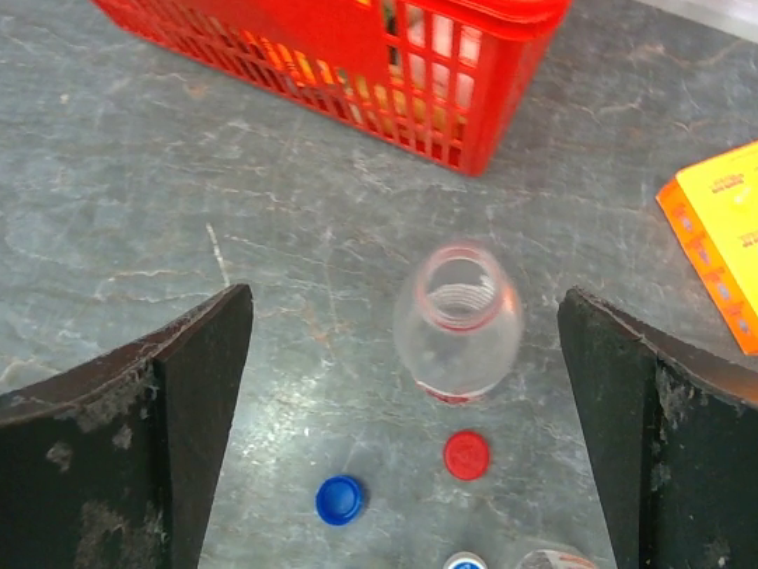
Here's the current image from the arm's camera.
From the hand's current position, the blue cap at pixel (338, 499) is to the left.
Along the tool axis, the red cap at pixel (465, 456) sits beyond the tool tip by 4 centimetres.
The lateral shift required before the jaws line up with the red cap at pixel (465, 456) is 4 centimetres to the right.
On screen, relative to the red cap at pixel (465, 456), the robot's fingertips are higher.
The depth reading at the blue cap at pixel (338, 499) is 37 centimetres.
